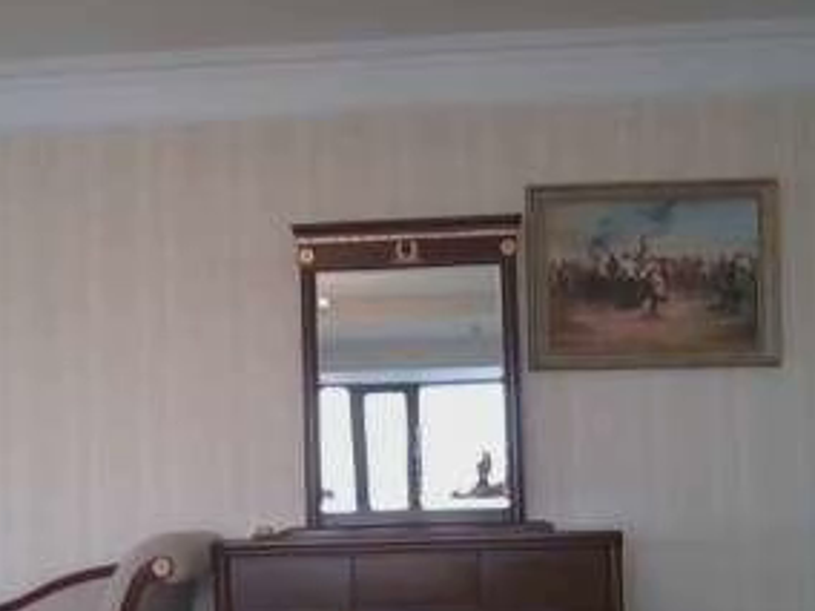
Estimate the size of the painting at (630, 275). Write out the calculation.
Actual span ≈ 77.1 cm
Edge pixels: (530, 278), (776, 272)
Apparent span = √((776 - 530)² + (278 - 272)²) = 246 px
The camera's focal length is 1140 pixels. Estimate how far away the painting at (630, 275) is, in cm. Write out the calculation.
Depth = focal length · actual span / apparent span = 1140 · 77.1 / 246 = 357.3 cm
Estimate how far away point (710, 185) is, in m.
3.550
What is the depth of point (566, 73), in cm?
358.0
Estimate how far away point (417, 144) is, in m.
3.600
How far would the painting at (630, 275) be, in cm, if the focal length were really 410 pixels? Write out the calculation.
Depth = focal length · actual span / apparent span = 410 · 77.1 / 246 = 128.5 cm
